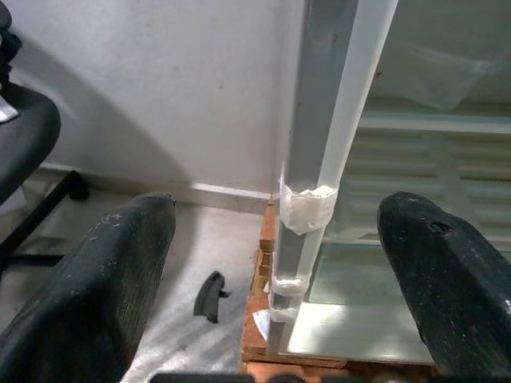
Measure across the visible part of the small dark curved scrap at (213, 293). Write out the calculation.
True span ≈ 11.1 cm
Endpoints: (203, 317), (222, 274)
Span in the image = √((222 − 203)² + (317 − 274)²) = 47 px
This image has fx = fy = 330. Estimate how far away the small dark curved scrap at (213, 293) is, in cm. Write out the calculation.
Distance from the camera = focal length × true span / span in the image = 330 × 11.1 / 47 = 77.9 cm
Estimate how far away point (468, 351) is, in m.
0.06
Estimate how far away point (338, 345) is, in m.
0.52
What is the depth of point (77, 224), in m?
0.92
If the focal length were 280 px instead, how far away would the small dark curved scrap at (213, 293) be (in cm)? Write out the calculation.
Distance from the camera = focal length × true span / span in the image = 280 × 11.1 / 47 = 66.1 cm
